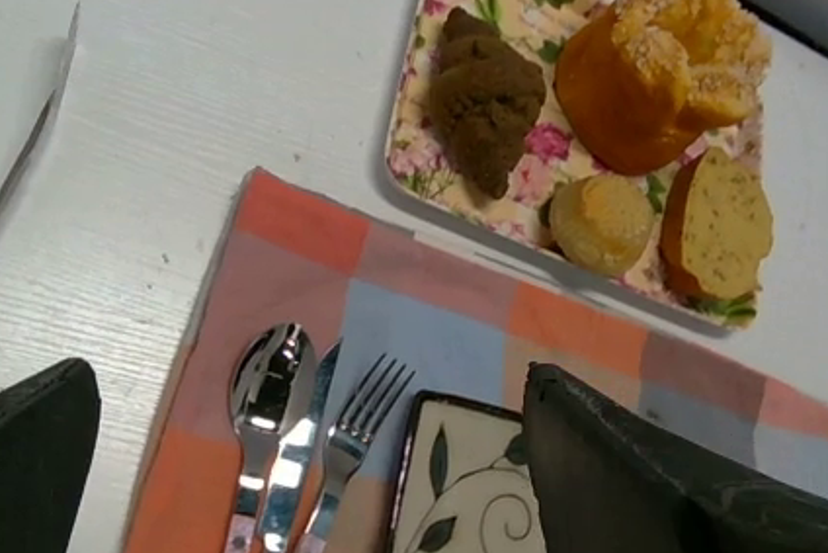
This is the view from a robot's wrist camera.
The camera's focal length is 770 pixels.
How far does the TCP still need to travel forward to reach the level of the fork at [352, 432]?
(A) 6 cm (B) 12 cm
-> (B)
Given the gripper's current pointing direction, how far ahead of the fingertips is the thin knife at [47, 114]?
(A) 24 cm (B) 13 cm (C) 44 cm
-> (A)
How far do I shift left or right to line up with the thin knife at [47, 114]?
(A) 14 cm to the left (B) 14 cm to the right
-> (A)
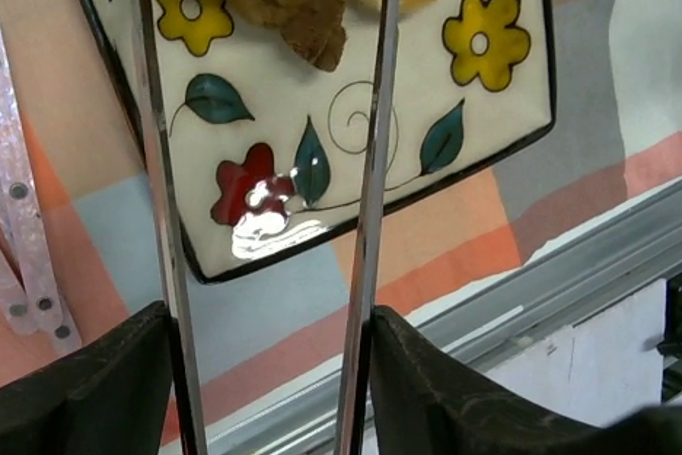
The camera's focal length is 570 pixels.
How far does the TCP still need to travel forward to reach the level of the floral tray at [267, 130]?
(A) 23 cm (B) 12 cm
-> (B)
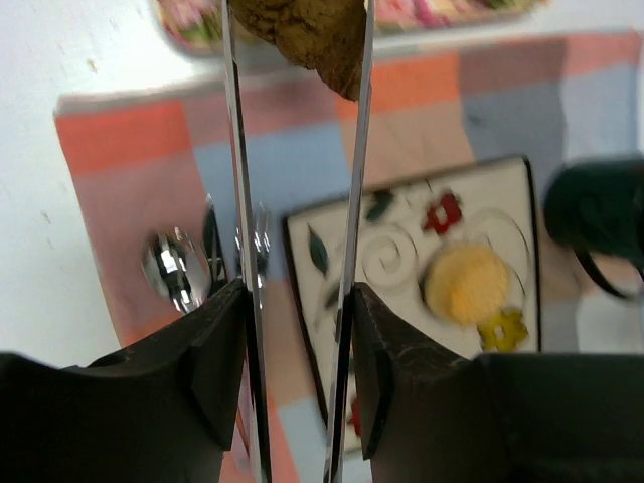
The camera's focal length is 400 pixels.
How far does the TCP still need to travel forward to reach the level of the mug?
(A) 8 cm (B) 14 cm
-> (B)
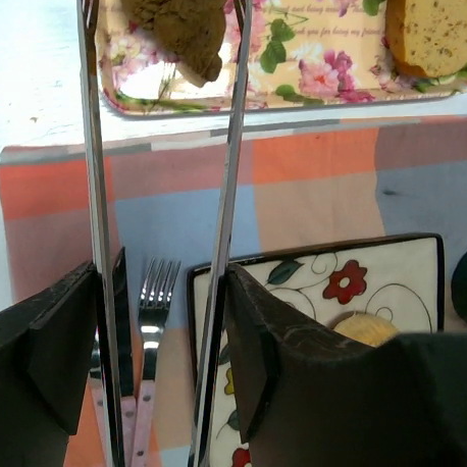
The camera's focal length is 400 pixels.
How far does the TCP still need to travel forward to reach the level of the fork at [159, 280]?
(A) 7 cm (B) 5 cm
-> (A)
